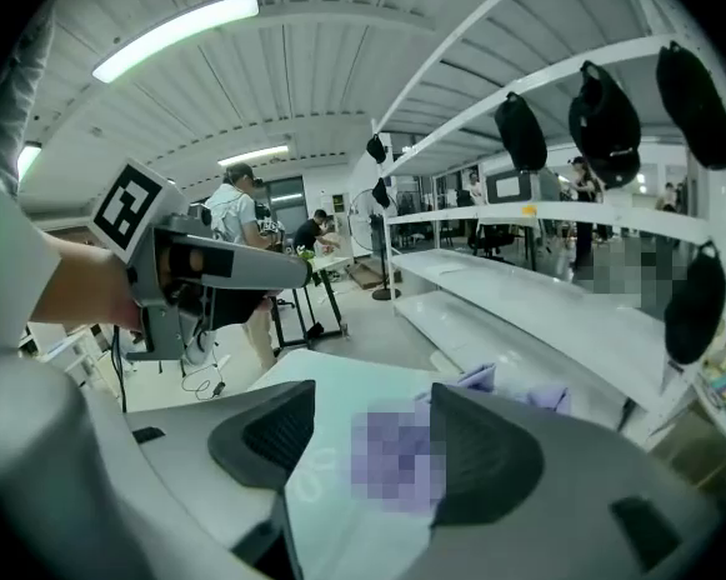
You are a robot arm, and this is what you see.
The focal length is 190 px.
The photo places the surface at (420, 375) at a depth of 0.39 m.
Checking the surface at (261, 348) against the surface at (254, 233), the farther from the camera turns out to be the surface at (261, 348).
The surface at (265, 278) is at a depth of 0.12 m.
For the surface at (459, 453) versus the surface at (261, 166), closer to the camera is the surface at (459, 453).
